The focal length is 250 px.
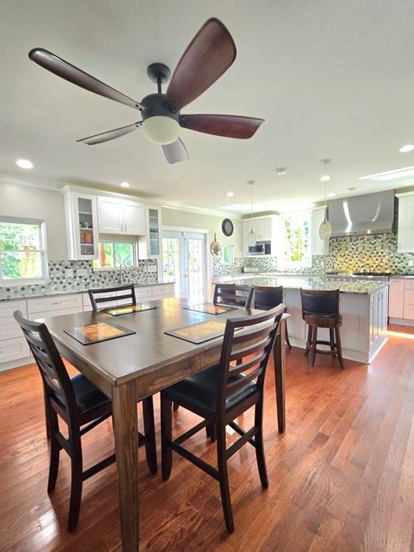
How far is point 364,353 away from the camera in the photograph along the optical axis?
307 centimetres

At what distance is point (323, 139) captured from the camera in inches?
104

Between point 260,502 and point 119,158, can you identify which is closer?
point 260,502

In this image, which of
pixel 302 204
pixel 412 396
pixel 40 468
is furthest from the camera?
pixel 302 204

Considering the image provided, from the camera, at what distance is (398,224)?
4.87 metres

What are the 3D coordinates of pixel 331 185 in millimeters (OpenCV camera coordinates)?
(2206, -1608, 4436)

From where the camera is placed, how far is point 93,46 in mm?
1379

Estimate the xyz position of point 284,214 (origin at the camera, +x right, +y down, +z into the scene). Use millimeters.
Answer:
(2056, -1640, 6637)

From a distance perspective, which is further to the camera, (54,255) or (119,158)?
(54,255)

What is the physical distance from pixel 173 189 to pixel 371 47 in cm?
328

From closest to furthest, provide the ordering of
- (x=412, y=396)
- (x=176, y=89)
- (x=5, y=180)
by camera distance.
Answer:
1. (x=176, y=89)
2. (x=412, y=396)
3. (x=5, y=180)

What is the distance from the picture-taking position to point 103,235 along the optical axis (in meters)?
4.33

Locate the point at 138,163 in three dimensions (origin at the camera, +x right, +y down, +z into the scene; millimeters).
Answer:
(-858, -1413, 3098)

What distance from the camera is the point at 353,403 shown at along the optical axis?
2.25 metres

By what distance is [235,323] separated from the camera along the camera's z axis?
1.10m

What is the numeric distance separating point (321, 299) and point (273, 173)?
1970 millimetres

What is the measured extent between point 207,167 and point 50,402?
3026 mm

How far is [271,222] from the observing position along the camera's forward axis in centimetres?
651

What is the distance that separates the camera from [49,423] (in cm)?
156

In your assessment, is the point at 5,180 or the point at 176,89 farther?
the point at 5,180

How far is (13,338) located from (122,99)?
318cm

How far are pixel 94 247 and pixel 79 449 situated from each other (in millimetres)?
3195

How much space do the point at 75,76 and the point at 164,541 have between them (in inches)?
86.4
